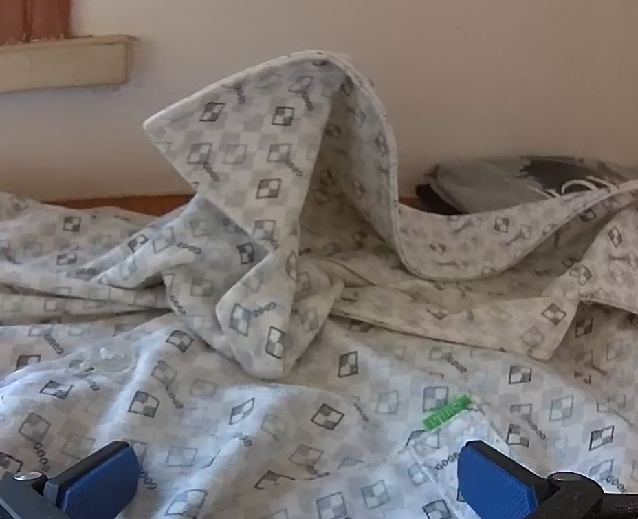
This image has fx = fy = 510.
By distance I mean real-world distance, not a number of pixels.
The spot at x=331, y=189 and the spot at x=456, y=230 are 0.072 m apart.
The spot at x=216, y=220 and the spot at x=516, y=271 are 0.159 m apart.
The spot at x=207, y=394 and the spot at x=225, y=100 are 0.127 m apart.
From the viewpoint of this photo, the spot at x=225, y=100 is 0.220 m away.
